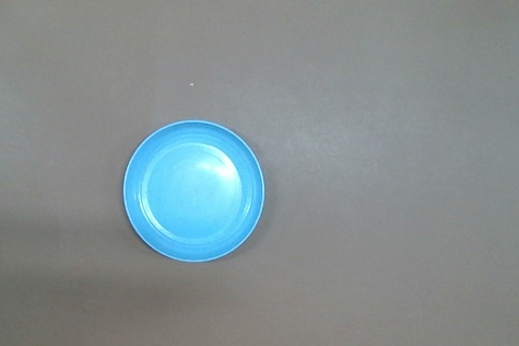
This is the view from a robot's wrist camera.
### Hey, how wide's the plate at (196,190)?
19.9 centimeters

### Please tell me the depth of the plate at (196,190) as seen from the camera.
60.7 centimeters

